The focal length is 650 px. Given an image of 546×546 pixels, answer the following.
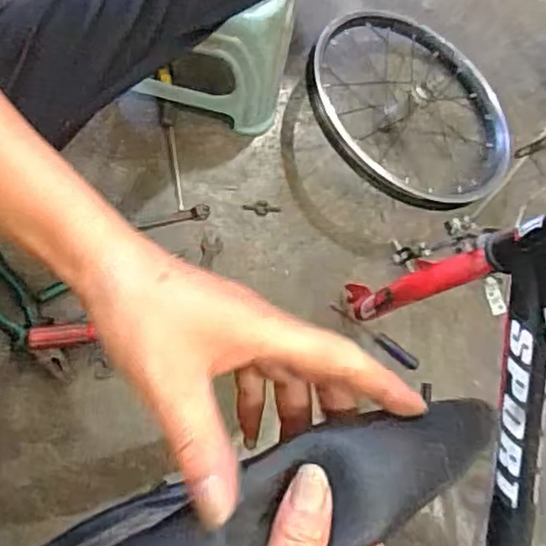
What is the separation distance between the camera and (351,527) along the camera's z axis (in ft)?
1.055

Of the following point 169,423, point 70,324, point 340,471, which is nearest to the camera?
point 169,423

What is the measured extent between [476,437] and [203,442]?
0.525 feet

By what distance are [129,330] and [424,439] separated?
154 mm

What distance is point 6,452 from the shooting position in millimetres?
778

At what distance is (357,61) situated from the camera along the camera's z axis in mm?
975

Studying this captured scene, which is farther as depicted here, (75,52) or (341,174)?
(341,174)

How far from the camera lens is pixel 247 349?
31.3cm

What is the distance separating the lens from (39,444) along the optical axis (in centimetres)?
78.9

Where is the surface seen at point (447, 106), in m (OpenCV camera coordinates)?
(0.256, -0.248, 0.979)

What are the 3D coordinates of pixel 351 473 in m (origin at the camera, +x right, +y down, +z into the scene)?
(0.033, 0.089, 0.330)

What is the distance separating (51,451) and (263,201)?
411 mm

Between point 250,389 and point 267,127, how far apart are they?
2.010ft

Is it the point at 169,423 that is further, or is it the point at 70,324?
the point at 70,324

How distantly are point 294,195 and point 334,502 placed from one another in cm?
63.3

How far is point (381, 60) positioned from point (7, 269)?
632mm

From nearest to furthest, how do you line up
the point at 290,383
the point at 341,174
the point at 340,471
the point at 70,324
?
the point at 340,471 → the point at 290,383 → the point at 70,324 → the point at 341,174

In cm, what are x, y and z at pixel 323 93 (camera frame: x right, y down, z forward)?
(6.7, -24.2, 86.7)

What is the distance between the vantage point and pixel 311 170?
940mm

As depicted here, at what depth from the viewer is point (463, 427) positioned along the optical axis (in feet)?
1.252

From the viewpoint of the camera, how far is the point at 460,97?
3.282 feet

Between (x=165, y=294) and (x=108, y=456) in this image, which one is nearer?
(x=165, y=294)

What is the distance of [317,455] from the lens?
13.12 inches
